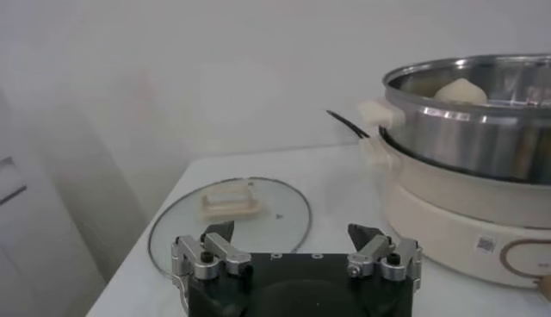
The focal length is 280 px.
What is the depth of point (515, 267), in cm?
30.6
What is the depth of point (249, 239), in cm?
44.5
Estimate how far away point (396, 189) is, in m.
0.388
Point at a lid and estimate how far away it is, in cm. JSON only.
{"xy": [267, 207], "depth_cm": 51.4}
